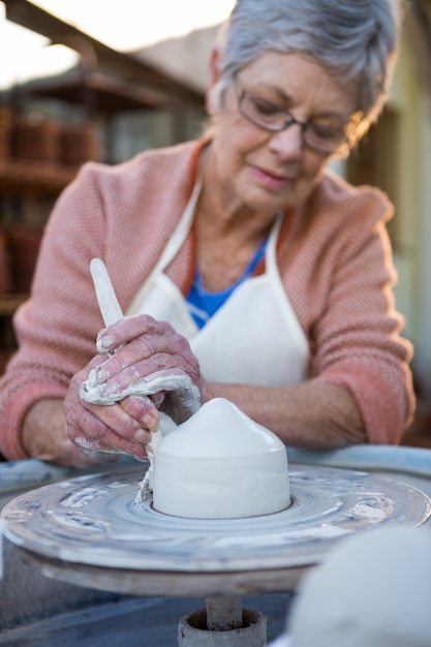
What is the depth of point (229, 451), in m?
0.878
